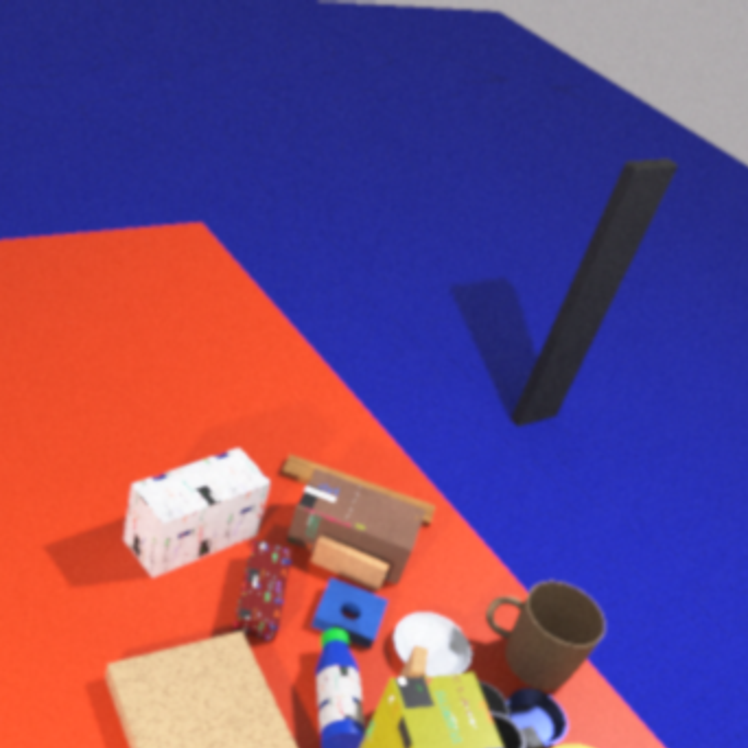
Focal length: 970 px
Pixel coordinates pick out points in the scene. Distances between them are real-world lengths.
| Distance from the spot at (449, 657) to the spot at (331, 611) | 5.7 inches |
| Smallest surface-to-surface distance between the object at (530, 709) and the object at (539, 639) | 0.5 inches |
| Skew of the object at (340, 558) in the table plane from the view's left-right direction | 19 deg |
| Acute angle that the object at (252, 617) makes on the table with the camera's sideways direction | 87 deg |
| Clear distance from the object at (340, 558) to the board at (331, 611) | 0.8 inches |
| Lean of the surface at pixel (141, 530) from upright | 0 deg |
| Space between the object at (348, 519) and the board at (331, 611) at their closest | 1.7 inches |
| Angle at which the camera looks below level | 35 deg |
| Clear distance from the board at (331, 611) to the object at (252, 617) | 1.5 inches |
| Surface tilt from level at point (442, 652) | 1 deg |
